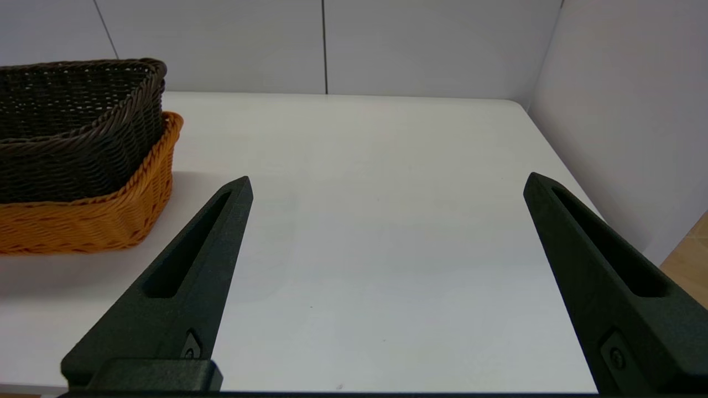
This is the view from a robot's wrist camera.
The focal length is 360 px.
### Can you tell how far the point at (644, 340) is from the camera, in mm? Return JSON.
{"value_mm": 70}

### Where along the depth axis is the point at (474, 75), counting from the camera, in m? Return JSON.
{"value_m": 0.711}

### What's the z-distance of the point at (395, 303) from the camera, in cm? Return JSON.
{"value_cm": 35.1}

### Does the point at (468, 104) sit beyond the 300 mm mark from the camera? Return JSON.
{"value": true}

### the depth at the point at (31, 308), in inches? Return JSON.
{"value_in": 13.9}

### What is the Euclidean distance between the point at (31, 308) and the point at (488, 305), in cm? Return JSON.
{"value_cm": 45.2}

